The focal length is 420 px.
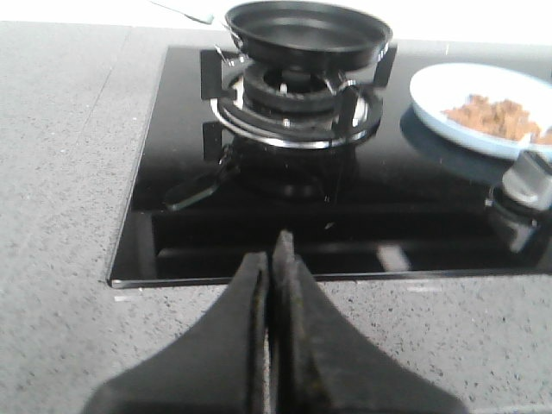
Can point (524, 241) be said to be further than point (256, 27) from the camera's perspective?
No

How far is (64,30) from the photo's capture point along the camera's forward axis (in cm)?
61.9

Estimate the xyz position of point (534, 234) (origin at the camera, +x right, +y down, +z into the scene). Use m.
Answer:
(0.194, 0.035, 0.322)

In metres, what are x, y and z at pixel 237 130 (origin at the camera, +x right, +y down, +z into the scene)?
(-0.037, -0.055, 0.404)

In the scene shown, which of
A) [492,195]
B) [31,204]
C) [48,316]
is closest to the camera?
[48,316]

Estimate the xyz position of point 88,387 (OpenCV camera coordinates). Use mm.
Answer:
(-93, 98, 210)

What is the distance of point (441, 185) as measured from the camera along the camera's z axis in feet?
1.193

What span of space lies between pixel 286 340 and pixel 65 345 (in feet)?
0.609

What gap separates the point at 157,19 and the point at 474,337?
62.3 centimetres

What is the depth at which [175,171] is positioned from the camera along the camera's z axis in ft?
1.165

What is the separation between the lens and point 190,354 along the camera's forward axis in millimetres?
69

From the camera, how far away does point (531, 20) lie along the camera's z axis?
28.99 inches

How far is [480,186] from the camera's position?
368 mm

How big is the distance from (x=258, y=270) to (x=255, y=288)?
0.038ft

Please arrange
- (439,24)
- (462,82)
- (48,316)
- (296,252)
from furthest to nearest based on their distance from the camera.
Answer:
(439,24) > (462,82) > (296,252) > (48,316)

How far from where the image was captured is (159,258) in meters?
0.277

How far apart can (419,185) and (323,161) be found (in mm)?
85

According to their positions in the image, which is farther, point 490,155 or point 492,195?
point 490,155

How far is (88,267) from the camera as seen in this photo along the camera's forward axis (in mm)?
270

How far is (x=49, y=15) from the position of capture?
641 mm

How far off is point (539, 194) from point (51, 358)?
342mm

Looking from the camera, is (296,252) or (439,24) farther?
(439,24)

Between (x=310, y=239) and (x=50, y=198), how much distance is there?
0.647 ft
